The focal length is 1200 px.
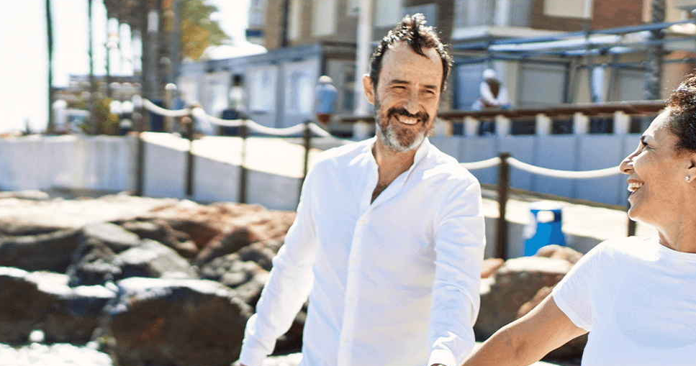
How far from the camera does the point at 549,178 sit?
17801 mm

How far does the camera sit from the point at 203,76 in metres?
44.7

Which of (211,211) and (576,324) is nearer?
(576,324)

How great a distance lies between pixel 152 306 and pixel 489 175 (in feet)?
29.6

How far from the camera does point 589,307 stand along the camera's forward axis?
2423mm

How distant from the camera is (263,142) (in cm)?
2399

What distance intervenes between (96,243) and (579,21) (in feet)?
91.0

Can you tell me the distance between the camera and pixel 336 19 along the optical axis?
45.2m

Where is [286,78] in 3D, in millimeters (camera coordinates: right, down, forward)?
(-2004, -3395, 39136)

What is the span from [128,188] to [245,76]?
62.8 ft

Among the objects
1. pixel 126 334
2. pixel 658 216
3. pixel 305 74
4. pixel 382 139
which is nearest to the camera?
pixel 658 216

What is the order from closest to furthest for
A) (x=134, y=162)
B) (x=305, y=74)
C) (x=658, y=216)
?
(x=658, y=216)
(x=134, y=162)
(x=305, y=74)

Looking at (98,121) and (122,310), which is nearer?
(122,310)

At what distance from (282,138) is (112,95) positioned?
15358 millimetres

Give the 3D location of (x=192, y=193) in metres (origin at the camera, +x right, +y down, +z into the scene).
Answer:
(-2.74, 0.18, 21.08)

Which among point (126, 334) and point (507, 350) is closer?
point (507, 350)

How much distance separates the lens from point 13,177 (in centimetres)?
2749

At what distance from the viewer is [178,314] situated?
11277 mm

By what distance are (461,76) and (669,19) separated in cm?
705

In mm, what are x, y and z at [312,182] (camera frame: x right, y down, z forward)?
(-102, -2, 3436)

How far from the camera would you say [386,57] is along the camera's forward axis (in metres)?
3.26

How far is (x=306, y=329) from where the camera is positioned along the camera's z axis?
10.9 ft

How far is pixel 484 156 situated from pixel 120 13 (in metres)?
37.4
